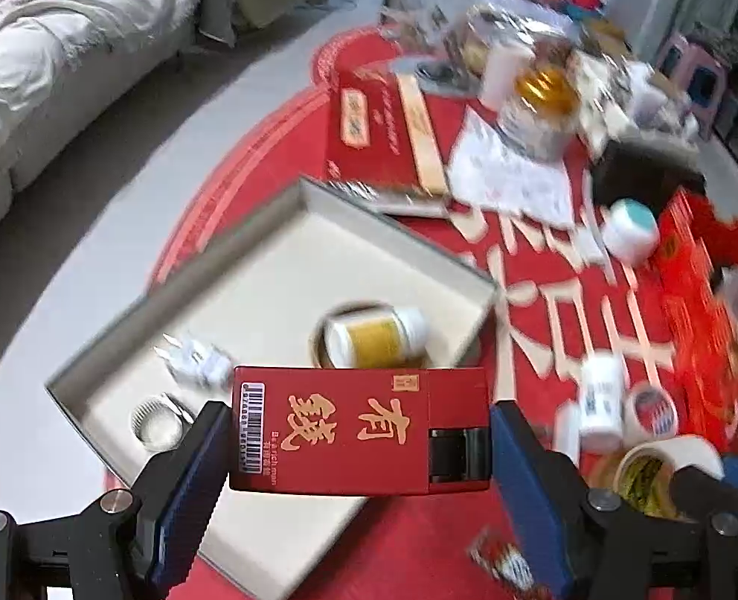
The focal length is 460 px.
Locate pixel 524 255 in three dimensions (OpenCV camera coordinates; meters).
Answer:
(0.154, -0.044, 0.436)

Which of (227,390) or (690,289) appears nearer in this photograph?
(227,390)

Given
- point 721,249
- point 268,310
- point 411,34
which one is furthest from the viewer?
point 411,34

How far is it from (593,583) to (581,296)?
401 mm

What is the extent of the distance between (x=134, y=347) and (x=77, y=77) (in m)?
0.893

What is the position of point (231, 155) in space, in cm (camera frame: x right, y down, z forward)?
(-15.2, -15.9, 47.4)

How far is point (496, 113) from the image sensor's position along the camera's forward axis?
0.616 m

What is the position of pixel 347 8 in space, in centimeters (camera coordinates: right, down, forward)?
(-10.9, -159.3, 214.1)

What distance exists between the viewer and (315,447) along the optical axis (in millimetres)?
109

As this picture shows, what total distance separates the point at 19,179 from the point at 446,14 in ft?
3.028

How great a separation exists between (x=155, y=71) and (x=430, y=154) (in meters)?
1.465

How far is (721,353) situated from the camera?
0.299 meters

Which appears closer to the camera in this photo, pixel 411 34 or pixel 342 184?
pixel 342 184

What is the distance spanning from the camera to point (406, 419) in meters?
0.112

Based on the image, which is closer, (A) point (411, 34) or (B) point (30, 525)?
(B) point (30, 525)

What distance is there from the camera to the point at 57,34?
28.05 inches

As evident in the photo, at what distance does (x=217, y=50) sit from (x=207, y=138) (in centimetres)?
68.6

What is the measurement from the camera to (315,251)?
1.306 ft

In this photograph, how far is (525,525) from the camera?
82mm

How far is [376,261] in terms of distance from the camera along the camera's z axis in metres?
0.401

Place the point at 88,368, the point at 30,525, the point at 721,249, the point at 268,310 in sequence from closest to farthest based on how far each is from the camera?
the point at 30,525 < the point at 88,368 < the point at 268,310 < the point at 721,249

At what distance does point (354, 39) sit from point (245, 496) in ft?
3.241

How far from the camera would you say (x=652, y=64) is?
2.055 m
